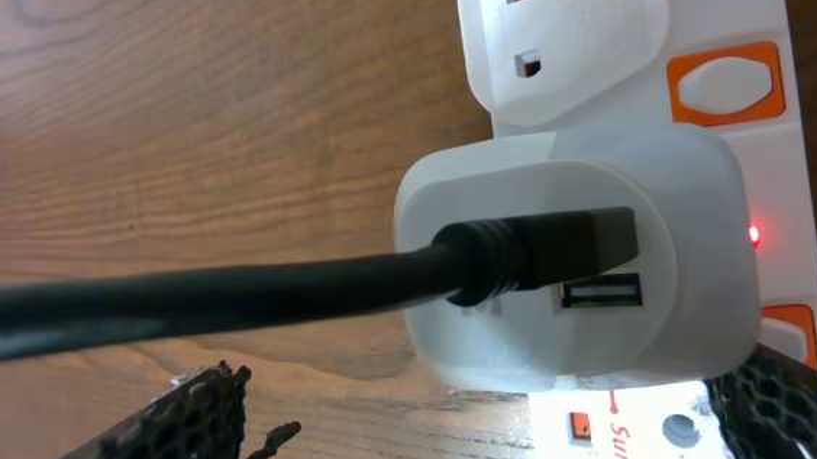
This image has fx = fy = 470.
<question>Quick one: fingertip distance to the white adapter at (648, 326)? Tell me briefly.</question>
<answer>4.2 centimetres.</answer>
